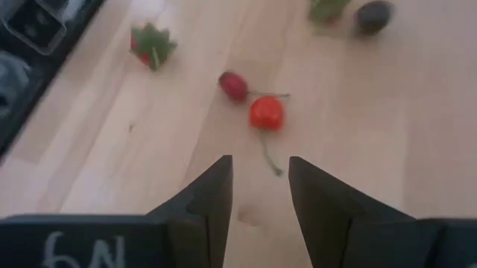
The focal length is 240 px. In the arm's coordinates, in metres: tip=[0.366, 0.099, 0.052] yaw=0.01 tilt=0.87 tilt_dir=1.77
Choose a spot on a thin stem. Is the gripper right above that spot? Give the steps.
Thin stem: pixel (277, 170)
Spot straight below the gripper: (271, 201)
Gap right in the picture ≈ 0.005 m
Gap up in the picture ≈ 0.020 m
Picture right, in the arm's axes = (cos(yaw), sin(yaw)) = (cos(0.01), sin(0.01)) = (1.000, 0.010)
Picture up, in the arm's axes = (-sin(yaw), cos(yaw)) = (-0.010, 1.000)
Move = gap right × picture right + gap up × picture up = 0.005 × (1.000, 0.010) + 0.020 × (-0.010, 1.000) = (0.005, 0.020) m
New position = tip + move = (0.366, 0.099) + (0.005, 0.020) = (0.371, 0.119) m
Length of the move = √(0.005² + 0.020²) = 0.021 m
Lined up (within 0.02 m)? 0.021 ≥ 0.02, so no
